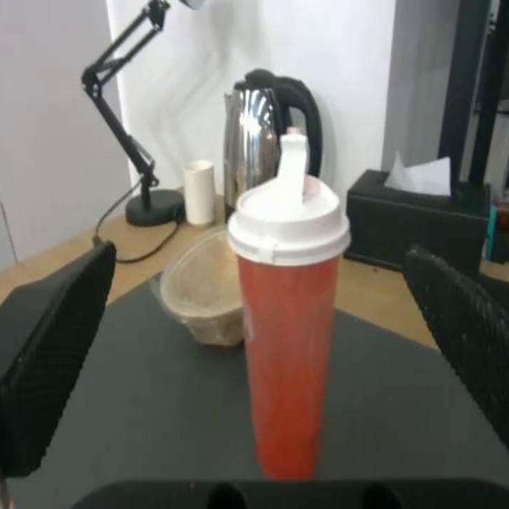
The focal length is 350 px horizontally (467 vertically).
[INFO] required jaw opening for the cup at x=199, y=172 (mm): 68
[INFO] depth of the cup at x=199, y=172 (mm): 727
